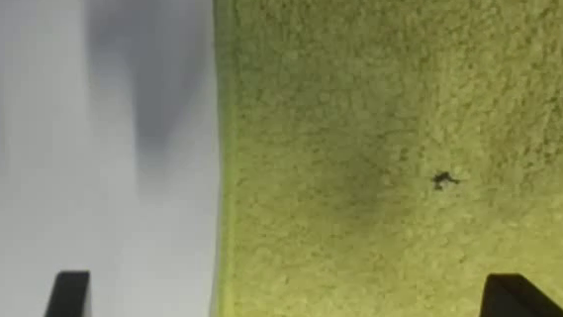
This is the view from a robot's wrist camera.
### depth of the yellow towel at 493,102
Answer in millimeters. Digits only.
194

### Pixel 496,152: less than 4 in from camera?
no

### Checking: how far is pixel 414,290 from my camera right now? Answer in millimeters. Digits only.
222

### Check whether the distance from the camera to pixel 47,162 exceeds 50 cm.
no

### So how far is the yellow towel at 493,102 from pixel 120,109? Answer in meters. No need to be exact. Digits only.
0.10

